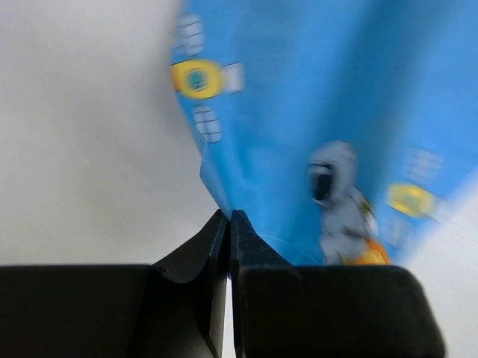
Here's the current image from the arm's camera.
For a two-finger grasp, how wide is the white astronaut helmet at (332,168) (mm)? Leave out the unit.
33
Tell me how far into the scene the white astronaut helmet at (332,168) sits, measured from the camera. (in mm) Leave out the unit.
198
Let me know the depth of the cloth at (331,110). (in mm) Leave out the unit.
185
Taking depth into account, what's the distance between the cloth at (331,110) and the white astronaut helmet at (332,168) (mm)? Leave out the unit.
39
